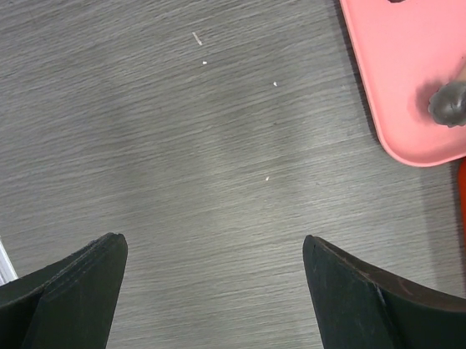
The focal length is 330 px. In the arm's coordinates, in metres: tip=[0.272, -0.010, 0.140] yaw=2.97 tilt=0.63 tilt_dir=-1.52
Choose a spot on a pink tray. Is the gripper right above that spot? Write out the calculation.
Pink tray: at (412, 43)
Where the gripper would land: (239, 183)
Error right in the image ≈ 0.117 m
Error up in the image ≈ 0.103 m
Image right, in the arm's axes = (cos(yaw), sin(yaw)) = (cos(2.97), sin(2.97)) = (-0.985, 0.171)
Image up, in the arm's axes = (-sin(yaw), cos(yaw)) = (-0.171, -0.985)
Move = error right · image right + error up · image up = 0.117 · (-0.985, 0.171) + 0.103 · (-0.171, -0.985) = (-0.133, -0.081) m
Target = tip + move = (0.272, -0.010) + (-0.133, -0.081) = (0.139, -0.091) m
Length of the move = √((-0.133)² + (-0.081)²) = 0.156 m
Lined up (within 0.02 m)? 0.156 ≥ 0.02, so no
